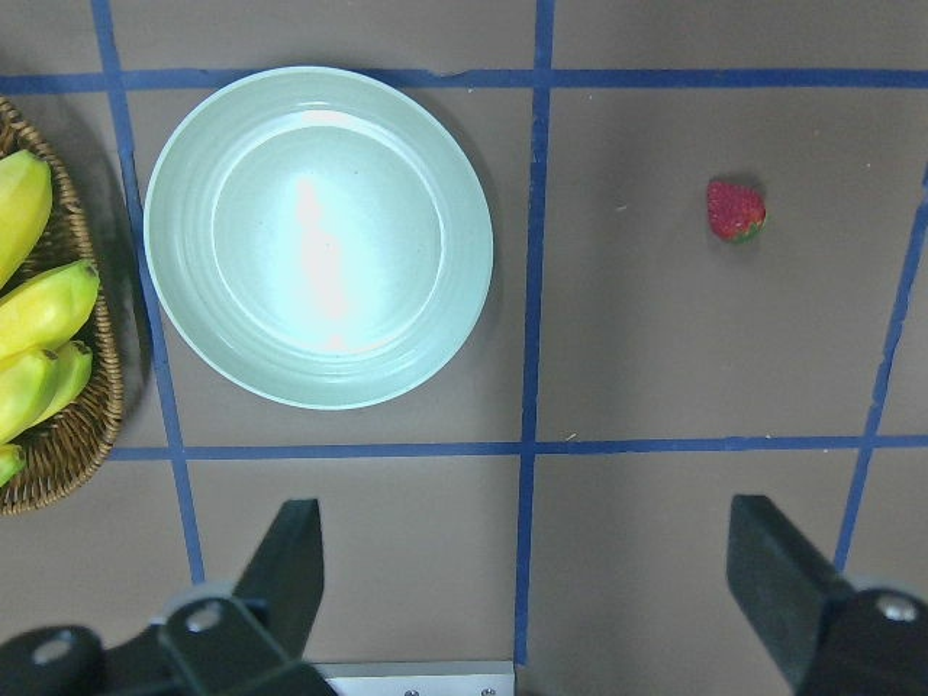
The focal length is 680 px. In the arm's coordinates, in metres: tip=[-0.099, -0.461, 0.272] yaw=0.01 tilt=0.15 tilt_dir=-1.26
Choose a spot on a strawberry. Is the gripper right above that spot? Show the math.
Strawberry: at (735, 206)
Spot straight below the gripper: (484, 264)
Error right in the image ≈ 0.143 m
Error up in the image ≈ 0.031 m
Image right, in the arm's axes = (cos(yaw), sin(yaw)) = (cos(0.01), sin(0.01)) = (1.000, 0.010)
Image up, in the arm's axes = (-sin(yaw), cos(yaw)) = (-0.010, 1.000)
Move = error right × image right + error up × image up = 0.143 × (1.000, 0.010) + 0.031 × (-0.010, 1.000) = (0.143, 0.032) m
Target = tip + move = (-0.099, -0.461) + (0.143, 0.032) = (0.044, -0.429) m
Distance to move = √(0.143² + 0.032²) = 0.147 m
Lined up (within 0.02 m)? 0.147 ≥ 0.02, so no
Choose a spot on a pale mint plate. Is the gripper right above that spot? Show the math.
Pale mint plate: at (321, 232)
Spot straight below the gripper: (484, 264)
Error right in the image ≈ -0.096 m
Error up in the image ≈ 0.019 m
Image right, in the arm's axes = (cos(yaw), sin(yaw)) = (cos(0.01), sin(0.01)) = (1.000, 0.010)
Image up, in the arm's axes = (-sin(yaw), cos(yaw)) = (-0.010, 1.000)
Move = error right × image right + error up × image up = -0.096 × (1.000, 0.010) + 0.019 × (-0.010, 1.000) = (-0.096, 0.018) m
Target = tip + move = (-0.099, -0.461) + (-0.096, 0.018) = (-0.195, -0.443) m
Distance to move = √((-0.096)² + 0.018²) = 0.098 m
Lined up (within 0.02 m)? 0.098 ≥ 0.02, so no
